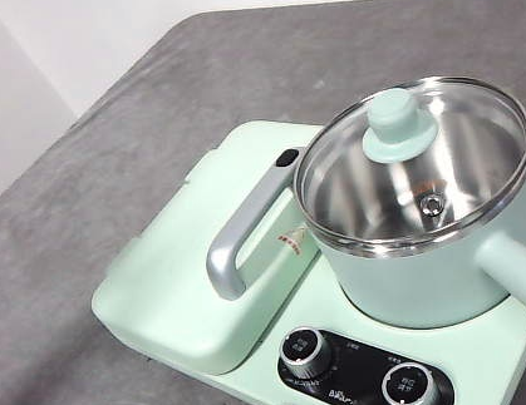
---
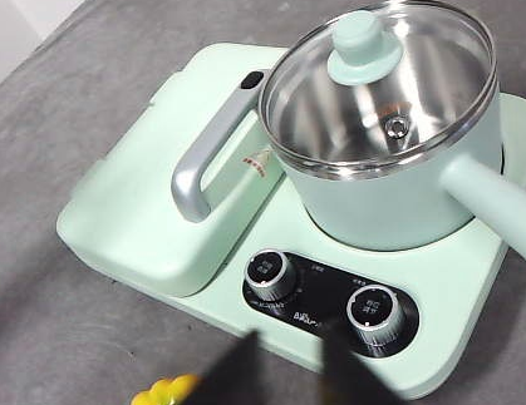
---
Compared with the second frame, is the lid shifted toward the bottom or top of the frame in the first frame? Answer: Bottom
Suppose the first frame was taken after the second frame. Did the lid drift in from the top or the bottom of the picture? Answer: The top
